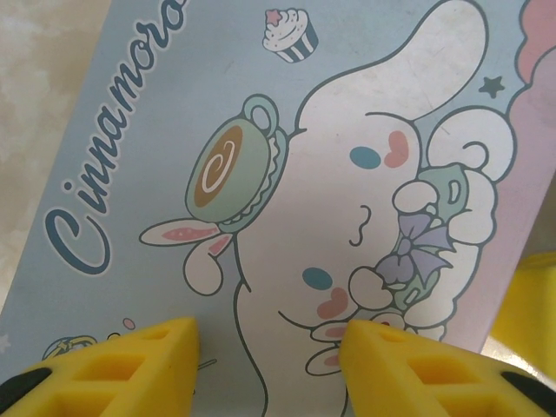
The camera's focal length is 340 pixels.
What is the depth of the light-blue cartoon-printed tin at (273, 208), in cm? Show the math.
True size ≈ 13.8 cm
Endpoints: (38, 208), (537, 208)
Size in the image = 537 − 38 = 499 px
Distance = focal length × true size / size in the image = 340 × 13.8 / 499 = 9.4 cm
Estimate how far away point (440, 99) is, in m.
0.085
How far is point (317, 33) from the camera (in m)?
0.088
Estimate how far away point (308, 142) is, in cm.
8.8
